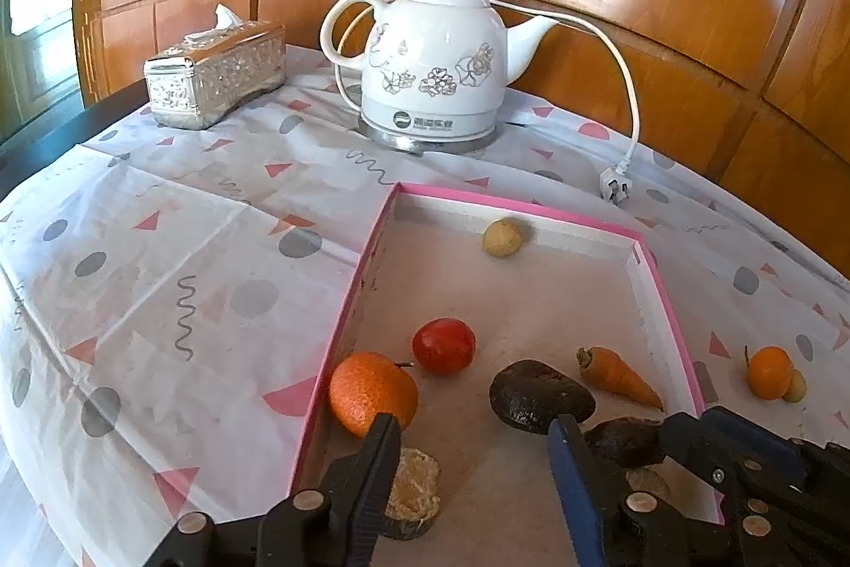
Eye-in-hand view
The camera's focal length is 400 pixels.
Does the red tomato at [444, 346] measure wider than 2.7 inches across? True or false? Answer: False
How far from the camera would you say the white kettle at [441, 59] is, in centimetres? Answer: 29.9 centimetres
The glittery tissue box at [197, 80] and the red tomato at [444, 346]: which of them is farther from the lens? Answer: The glittery tissue box
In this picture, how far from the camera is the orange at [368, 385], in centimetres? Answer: 15.4 centimetres
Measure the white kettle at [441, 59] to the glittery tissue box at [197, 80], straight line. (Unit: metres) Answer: 0.277 metres
